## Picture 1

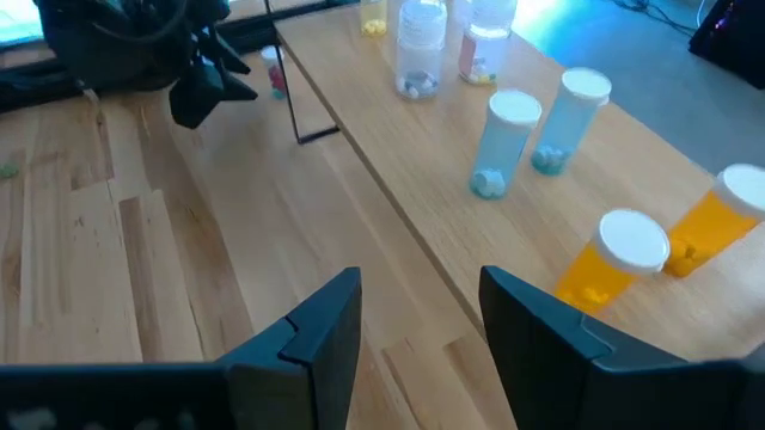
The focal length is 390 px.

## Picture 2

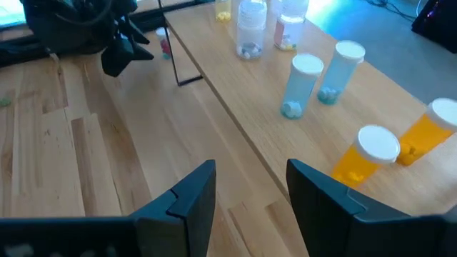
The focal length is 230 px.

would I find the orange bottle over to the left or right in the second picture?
right
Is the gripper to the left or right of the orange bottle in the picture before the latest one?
left
